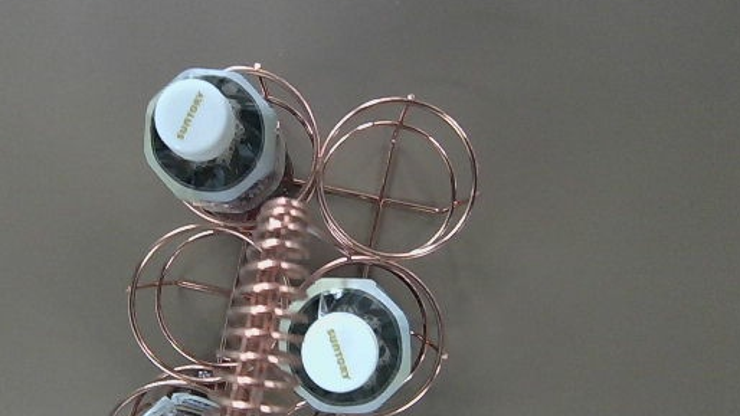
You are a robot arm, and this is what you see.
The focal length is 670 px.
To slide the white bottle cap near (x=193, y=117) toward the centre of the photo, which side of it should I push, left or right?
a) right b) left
b

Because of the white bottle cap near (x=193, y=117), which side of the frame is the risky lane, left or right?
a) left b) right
a

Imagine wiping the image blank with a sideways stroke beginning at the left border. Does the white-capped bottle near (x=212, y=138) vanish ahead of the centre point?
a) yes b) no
a

